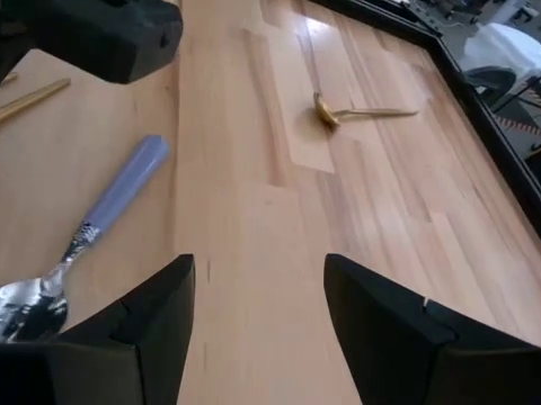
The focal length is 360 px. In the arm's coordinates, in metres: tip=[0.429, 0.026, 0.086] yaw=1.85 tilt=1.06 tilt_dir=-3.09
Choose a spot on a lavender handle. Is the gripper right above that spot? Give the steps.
Lavender handle: at (149, 155)
Spot straight below the gripper: (180, 352)
Offset right in the image ≈ -0.034 m
Offset up in the image ≈ 0.114 m
Image right, in the arm's axes = (cos(yaw), sin(yaw)) = (cos(1.85), sin(1.85)) = (-0.276, 0.961)
Image up, in the arm's axes = (-sin(yaw), cos(yaw)) = (-0.961, -0.276)
Move = offset right × image right + offset up × image up = -0.034 × (-0.276, 0.961) + 0.114 × (-0.961, -0.276) = (-0.100, -0.064) m
Goal = tip + move = (0.429, 0.026) + (-0.100, -0.064) = (0.329, -0.038) m
Length of the move = √((-0.100)² + (-0.064)²) = 0.119 m
Lined up (within 0.02 m)? 0.119 ≥ 0.02, so no
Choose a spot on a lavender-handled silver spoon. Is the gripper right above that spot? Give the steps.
Lavender-handled silver spoon: at (21, 314)
Spot straight below the gripper: (180, 352)
Offset right in the image ≈ -0.073 m
Offset up in the image ≈ 0.005 m
Image right, in the arm's axes = (cos(yaw), sin(yaw)) = (cos(1.85), sin(1.85)) = (-0.276, 0.961)
Image up, in the arm's axes = (-sin(yaw), cos(yaw)) = (-0.961, -0.276)
Move = offset right × image right + offset up × image up = -0.073 × (-0.276, 0.961) + 0.005 × (-0.961, -0.276) = (0.015, -0.072) m
Goal = tip + move = (0.429, 0.026) + (0.015, -0.072) = (0.444, -0.046) m
Length of the move = √(0.015² + (-0.072)²) = 0.074 m
Lined up (within 0.02 m)? 0.074 ≥ 0.02, so no
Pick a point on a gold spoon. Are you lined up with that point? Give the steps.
Gold spoon: at (331, 117)
Spot straight below the gripper: (180, 352)
Offset right in the image ≈ 0.116 m
Offset up in the image ≈ 0.211 m
Image right, in the arm's axes = (cos(yaw), sin(yaw)) = (cos(1.85), sin(1.85)) = (-0.276, 0.961)
Image up, in the arm's axes = (-sin(yaw), cos(yaw)) = (-0.961, -0.276)
Move = offset right × image right + offset up × image up = 0.116 × (-0.276, 0.961) + 0.211 × (-0.961, -0.276) = (-0.235, 0.053) m
Goal = tip + move = (0.429, 0.026) + (-0.235, 0.053) = (0.194, 0.079) m
Length of the move = √((-0.235)² + 0.053²) = 0.241 m
Lined up (within 0.02 m)? 0.241 ≥ 0.02, so no
